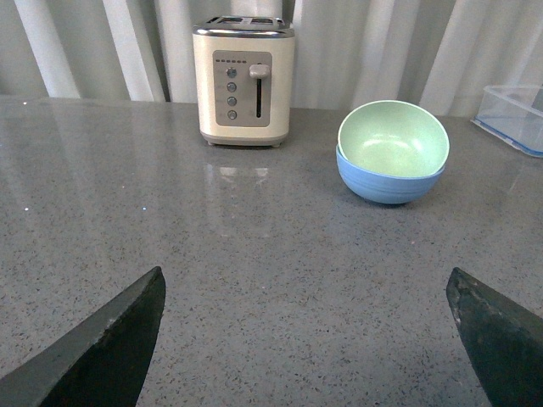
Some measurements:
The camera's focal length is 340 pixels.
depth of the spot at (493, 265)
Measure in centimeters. 34.4 centimeters
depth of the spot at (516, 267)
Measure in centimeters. 34.4 centimeters
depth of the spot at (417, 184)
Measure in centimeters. 38.4 centimeters
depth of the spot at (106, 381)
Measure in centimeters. 7.0 centimeters
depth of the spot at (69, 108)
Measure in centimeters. 72.5 centimeters
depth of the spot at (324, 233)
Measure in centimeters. 37.8 centimeters
